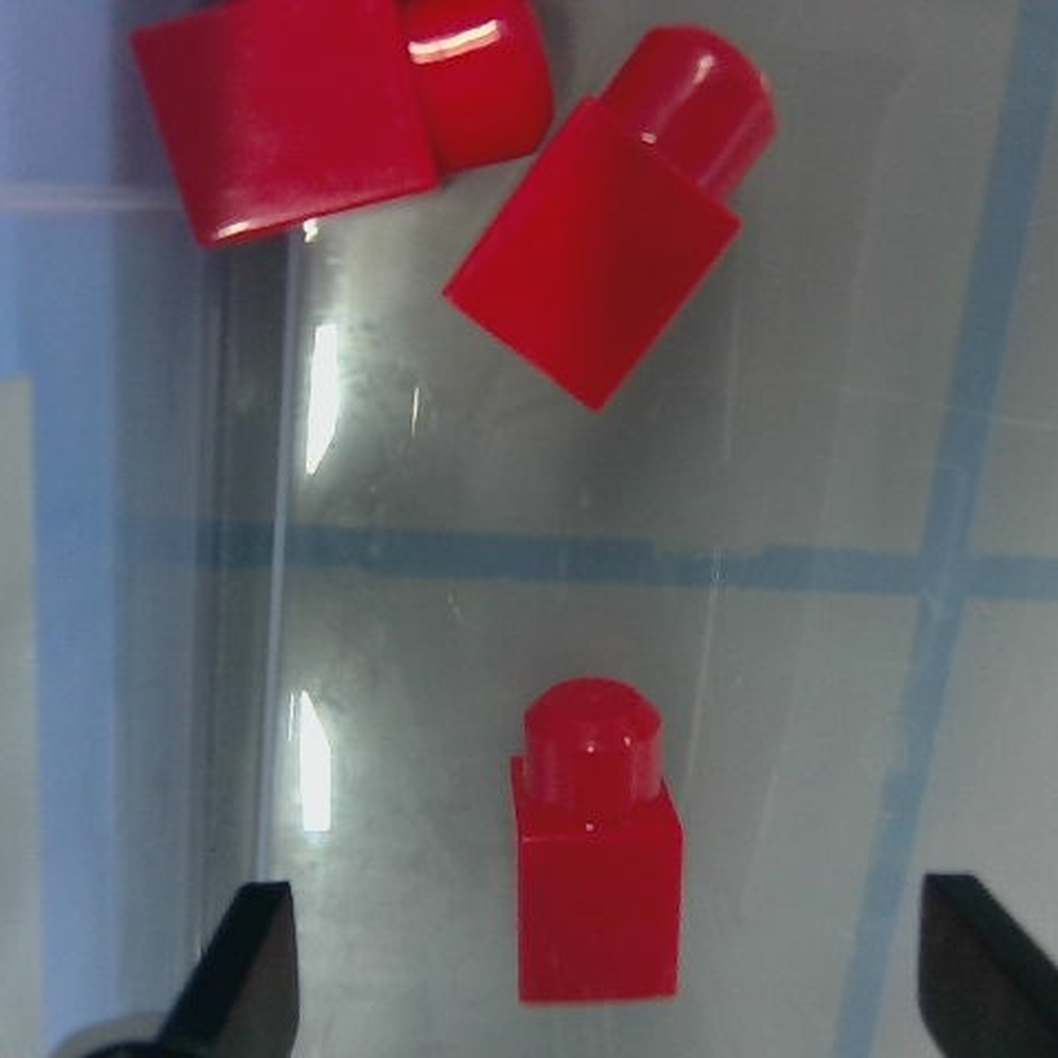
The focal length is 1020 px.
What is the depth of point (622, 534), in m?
0.209
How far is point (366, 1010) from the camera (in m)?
0.238
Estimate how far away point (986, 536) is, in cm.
21.6
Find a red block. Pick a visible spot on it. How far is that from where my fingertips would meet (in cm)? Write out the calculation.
Where the fingertips would meet: at (600, 899), depth ≈ 16.0 cm
Red block: at (596, 816), depth ≈ 18.9 cm
Forward = object depth - fingertip depth = 18.9 - 16.0 = 2.9 cm
Right of the fingertips ≈ 0.1 cm
Down from the fingertips ≈ -0.5 cm
Distance = √(forward² + right² + down²) = √(2.9² + 0.1² + (-0.5)²) = 2.9 cm
